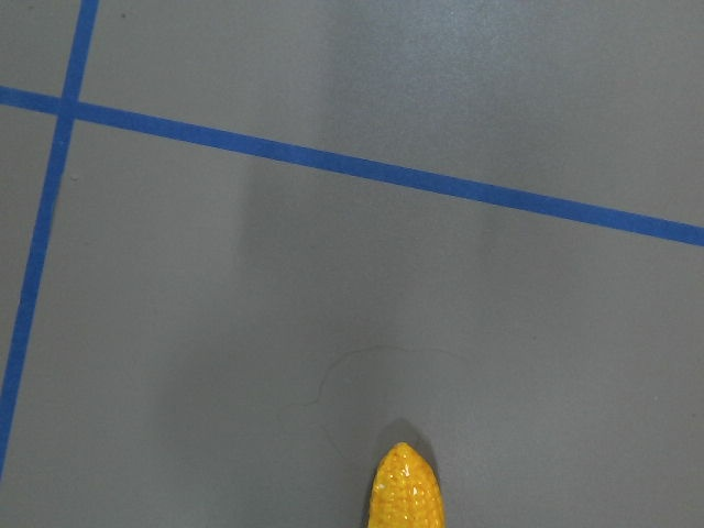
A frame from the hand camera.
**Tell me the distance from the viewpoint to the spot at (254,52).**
280 millimeters

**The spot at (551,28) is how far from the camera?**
271 millimeters

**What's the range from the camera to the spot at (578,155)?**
272 millimeters

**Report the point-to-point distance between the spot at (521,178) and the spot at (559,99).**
47 millimeters

